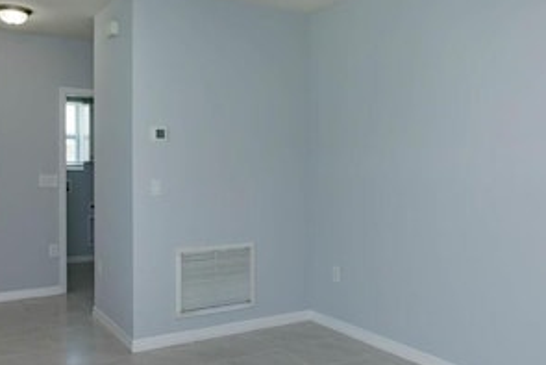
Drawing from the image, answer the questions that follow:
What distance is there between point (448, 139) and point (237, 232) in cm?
178

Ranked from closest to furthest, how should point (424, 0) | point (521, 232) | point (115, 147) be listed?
point (521, 232), point (424, 0), point (115, 147)

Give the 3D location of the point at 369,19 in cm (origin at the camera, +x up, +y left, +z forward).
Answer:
(114, -68, 412)

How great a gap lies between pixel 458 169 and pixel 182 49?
2.09 metres

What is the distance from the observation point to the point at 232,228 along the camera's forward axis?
4476mm

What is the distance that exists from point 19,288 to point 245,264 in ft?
8.06

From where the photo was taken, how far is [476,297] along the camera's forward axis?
3301mm

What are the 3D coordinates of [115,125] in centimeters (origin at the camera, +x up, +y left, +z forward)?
(42, 114, 441)

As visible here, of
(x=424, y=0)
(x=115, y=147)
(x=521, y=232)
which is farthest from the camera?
(x=115, y=147)

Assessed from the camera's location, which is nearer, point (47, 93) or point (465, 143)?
point (465, 143)

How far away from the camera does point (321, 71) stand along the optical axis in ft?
15.2

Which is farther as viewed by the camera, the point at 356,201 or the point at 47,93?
the point at 47,93

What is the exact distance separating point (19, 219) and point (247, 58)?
9.10 feet

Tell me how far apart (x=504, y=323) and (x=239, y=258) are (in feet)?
6.68

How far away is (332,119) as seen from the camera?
4.52m

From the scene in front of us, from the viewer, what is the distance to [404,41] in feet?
12.5

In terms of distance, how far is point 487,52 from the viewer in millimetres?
3205

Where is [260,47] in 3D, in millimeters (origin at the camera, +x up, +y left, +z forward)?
(1035, 94, 4572)

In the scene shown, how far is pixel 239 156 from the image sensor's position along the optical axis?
4.50m

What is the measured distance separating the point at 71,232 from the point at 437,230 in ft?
18.7

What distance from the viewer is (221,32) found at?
440 centimetres

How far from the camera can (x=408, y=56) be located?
3.77m

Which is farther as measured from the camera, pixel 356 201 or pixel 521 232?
pixel 356 201
